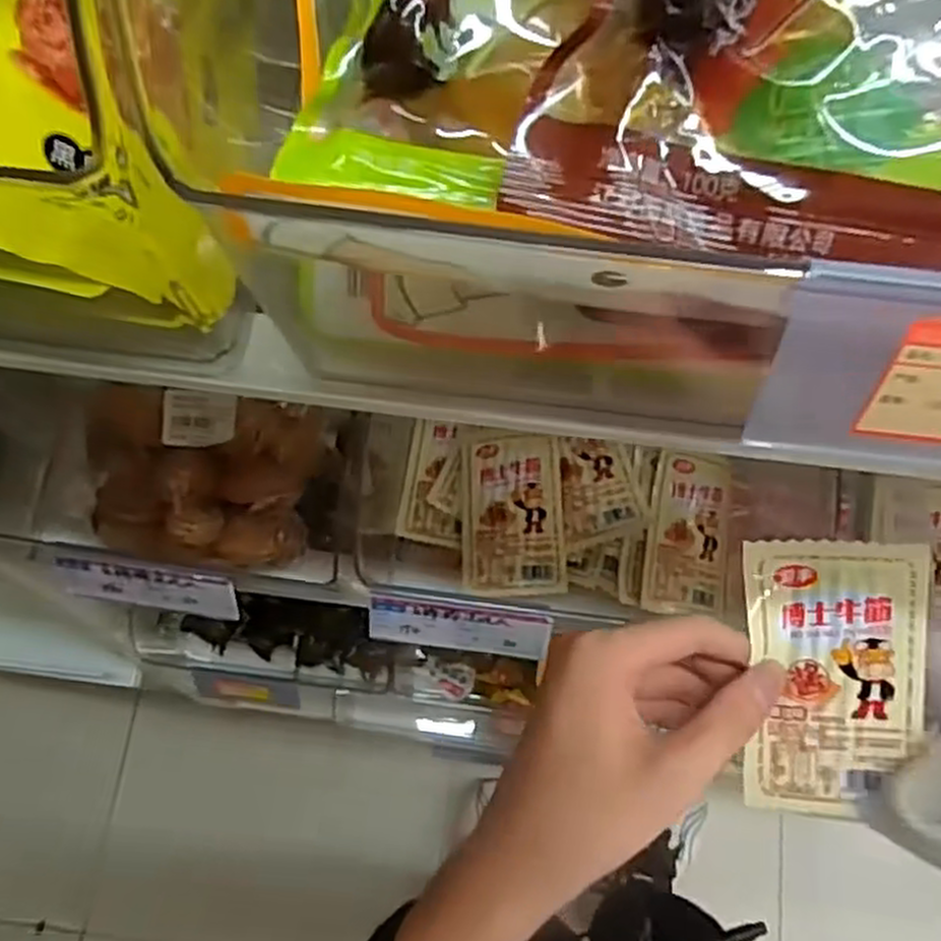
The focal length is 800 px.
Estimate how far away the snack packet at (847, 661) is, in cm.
32.7
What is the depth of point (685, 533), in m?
0.533
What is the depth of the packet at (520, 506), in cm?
52.9
